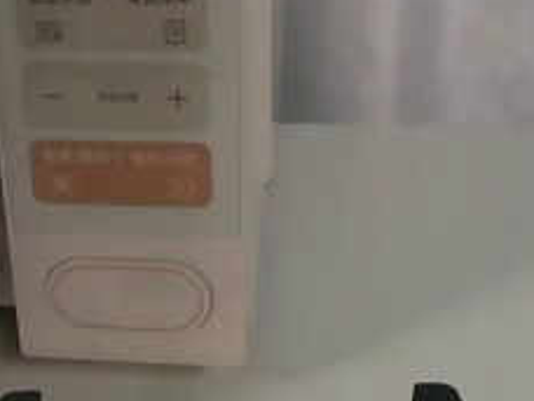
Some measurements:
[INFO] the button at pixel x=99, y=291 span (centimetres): 6
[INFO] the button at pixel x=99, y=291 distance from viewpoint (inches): 12
